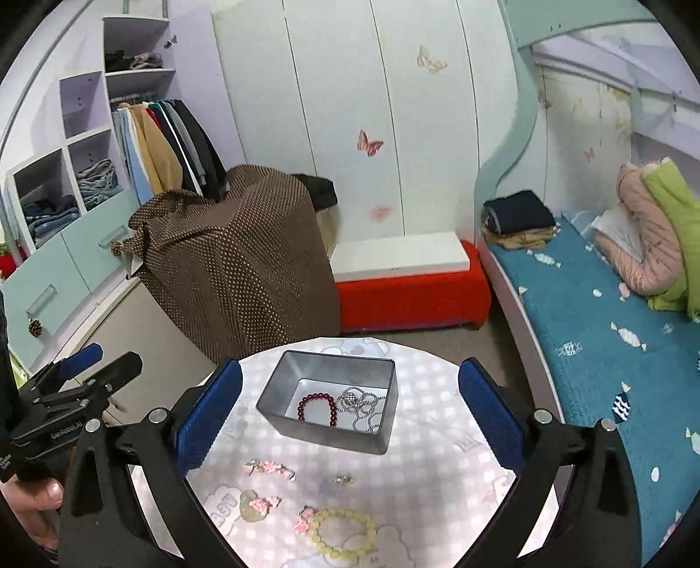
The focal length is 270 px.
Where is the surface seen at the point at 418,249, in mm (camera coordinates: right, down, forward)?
(321, -166, 1224)

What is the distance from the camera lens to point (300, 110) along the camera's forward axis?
3.454 ft

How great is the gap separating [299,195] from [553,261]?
3.416ft

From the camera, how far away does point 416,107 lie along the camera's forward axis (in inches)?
38.94

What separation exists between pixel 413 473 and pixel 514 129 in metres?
1.359

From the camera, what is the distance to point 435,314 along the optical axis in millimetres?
1202

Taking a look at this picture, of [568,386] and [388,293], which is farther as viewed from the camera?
[388,293]

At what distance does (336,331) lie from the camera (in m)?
1.153

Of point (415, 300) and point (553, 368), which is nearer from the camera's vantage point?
point (553, 368)

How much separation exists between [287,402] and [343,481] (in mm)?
135

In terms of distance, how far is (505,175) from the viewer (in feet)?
3.533

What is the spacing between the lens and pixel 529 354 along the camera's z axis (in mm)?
696

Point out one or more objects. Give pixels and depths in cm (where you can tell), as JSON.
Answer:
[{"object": "round counter", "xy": [438, 463], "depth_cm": 23.7}, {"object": "blue cover", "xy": [604, 350]}, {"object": "grey metal tin", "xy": [330, 406], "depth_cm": 32.5}]

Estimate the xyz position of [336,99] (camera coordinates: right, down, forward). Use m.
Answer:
(-0.058, -0.836, 1.010)

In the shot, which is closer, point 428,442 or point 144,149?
point 428,442

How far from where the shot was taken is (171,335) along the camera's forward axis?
85.2 cm

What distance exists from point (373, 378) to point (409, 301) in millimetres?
878

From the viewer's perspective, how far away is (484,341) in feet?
3.842
